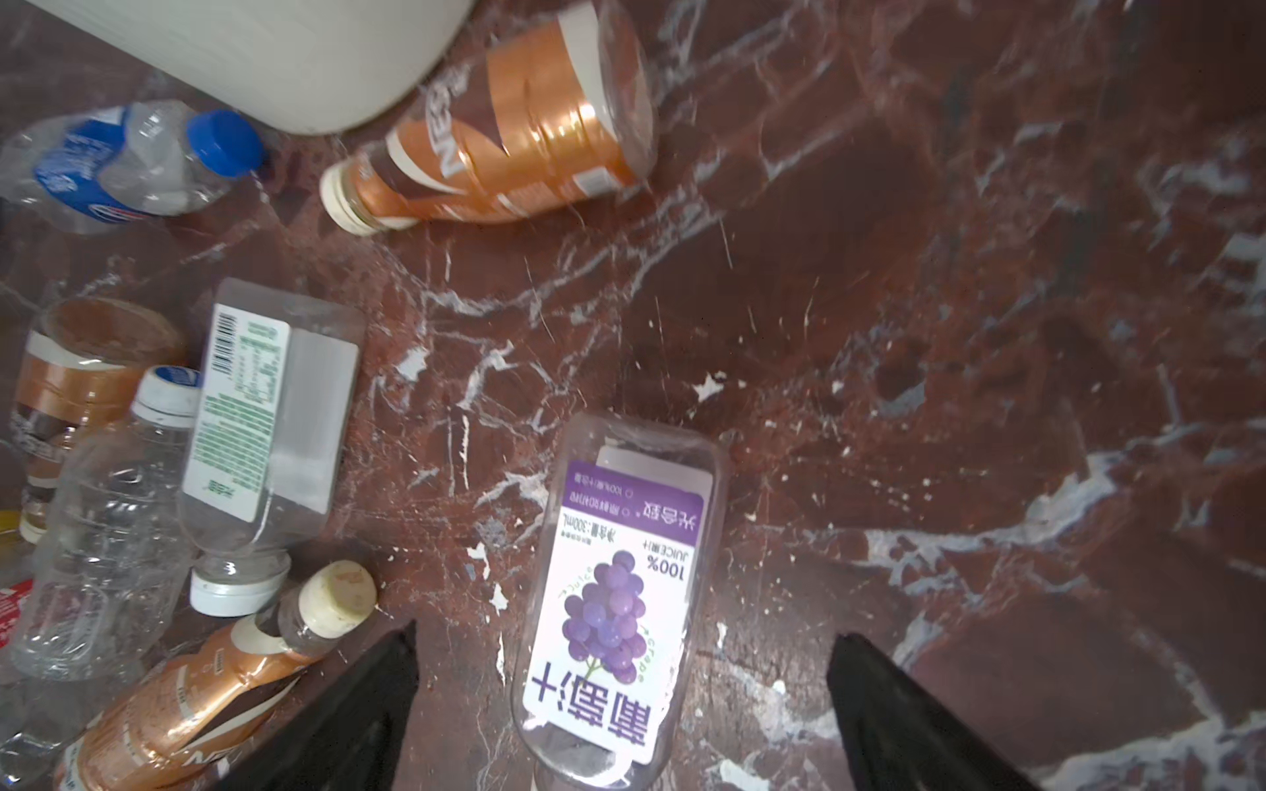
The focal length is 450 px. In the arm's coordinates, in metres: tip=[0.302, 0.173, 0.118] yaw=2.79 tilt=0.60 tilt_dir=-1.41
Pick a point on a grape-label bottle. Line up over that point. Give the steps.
Grape-label bottle: at (617, 604)
Spot straight below the gripper: (672, 558)
Offset right in the image ≈ -0.020 m
Offset up in the image ≈ -0.017 m
Image right, in the arm's axes = (cos(yaw), sin(yaw)) = (cos(2.79), sin(2.79)) = (-0.939, 0.344)
Image up, in the arm's axes = (-sin(yaw), cos(yaw)) = (-0.344, -0.939)
Move = offset right × image right + offset up × image up = -0.020 × (-0.939, 0.344) + (-0.017) × (-0.344, -0.939) = (0.025, 0.009) m
Goal = tip + move = (0.302, 0.173) + (0.025, 0.009) = (0.327, 0.182) m
Length of the move = √(0.025² + 0.009²) = 0.027 m
Lined up before the move (within 0.02 m)? 0.027 ≥ 0.02, so no
